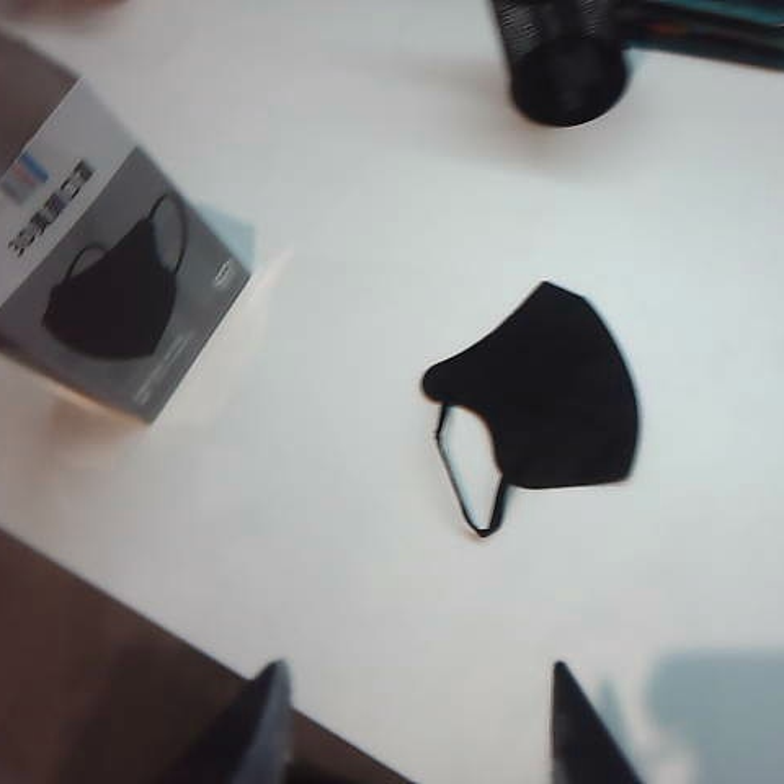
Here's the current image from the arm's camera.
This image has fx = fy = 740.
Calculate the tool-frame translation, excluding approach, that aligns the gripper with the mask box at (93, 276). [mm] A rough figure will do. 205 left; 74 down
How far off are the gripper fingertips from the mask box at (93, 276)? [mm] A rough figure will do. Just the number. 372
